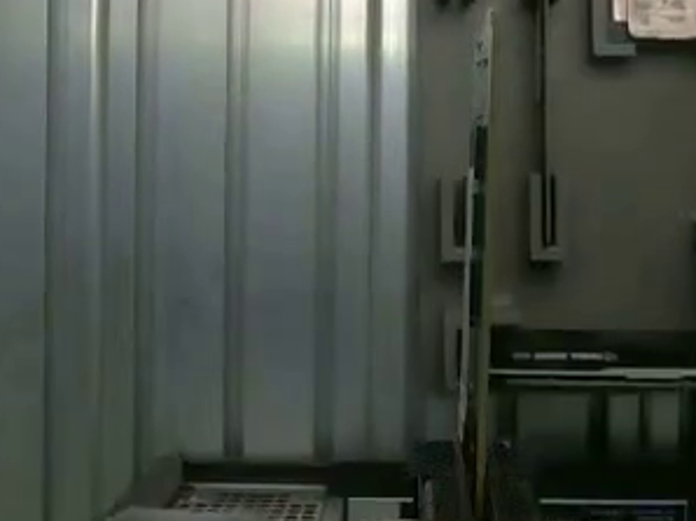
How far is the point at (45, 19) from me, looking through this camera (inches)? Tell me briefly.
About 15.9 in from the camera.
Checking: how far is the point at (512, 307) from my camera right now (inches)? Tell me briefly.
Depth: 15.3 in.
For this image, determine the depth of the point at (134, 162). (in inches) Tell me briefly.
Somewhere near 15.9 in.
